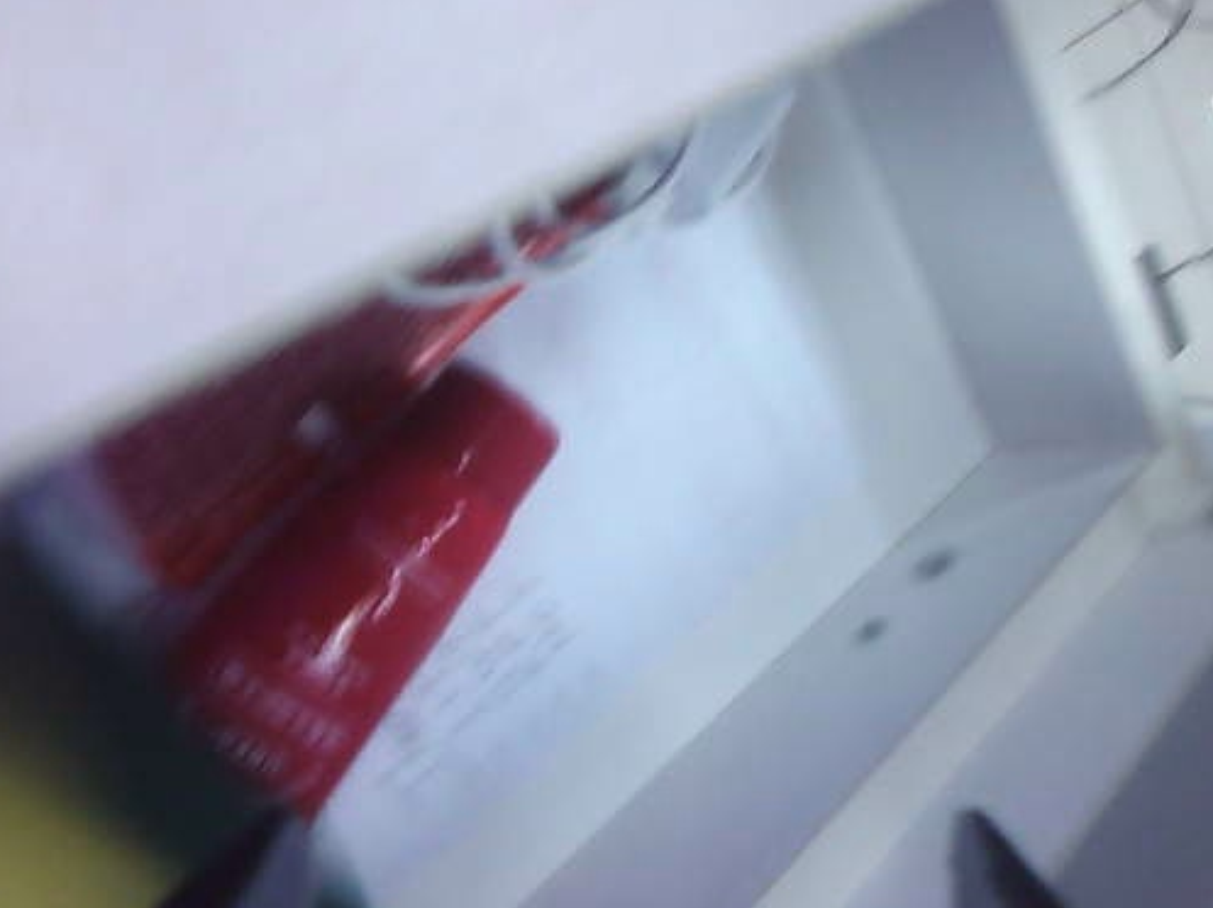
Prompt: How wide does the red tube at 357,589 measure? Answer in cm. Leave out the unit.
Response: 3.9

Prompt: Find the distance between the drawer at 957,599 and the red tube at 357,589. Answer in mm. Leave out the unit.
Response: 169

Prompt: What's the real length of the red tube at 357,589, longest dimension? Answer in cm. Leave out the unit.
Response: 9.0

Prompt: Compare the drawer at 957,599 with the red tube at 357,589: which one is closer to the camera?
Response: red tube

